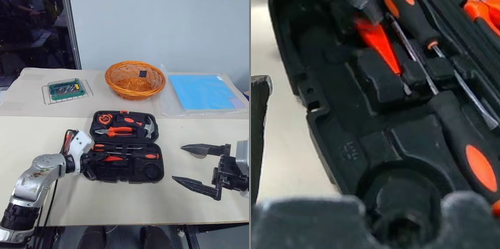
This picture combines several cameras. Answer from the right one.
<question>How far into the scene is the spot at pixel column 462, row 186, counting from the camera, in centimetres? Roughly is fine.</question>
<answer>~25 centimetres.</answer>
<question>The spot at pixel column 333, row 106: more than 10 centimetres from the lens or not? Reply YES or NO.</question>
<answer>YES.</answer>
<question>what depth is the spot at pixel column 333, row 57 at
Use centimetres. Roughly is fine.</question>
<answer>~31 centimetres.</answer>
